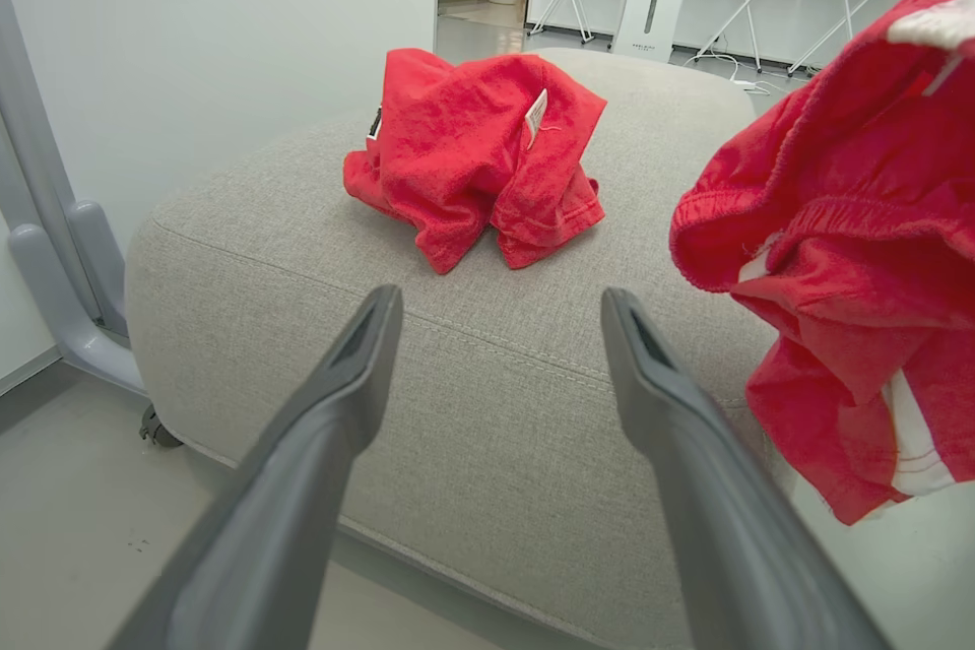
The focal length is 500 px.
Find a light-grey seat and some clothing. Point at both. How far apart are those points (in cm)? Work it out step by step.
Light-grey seat: pixel (502, 491), depth ≈ 31.1 cm
Clothing: pixel (466, 163), depth ≈ 30.3 cm
Offset across the image ≈ 20.4 cm
Depth offset = 31.1 - 30.3 = 0.8 cm
Distance = √(offset across the image² + depth offset²) = √(20.4² + 0.8²) = 20.4 cm
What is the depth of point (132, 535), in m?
0.490
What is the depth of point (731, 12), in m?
3.167
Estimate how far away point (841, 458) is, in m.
0.195
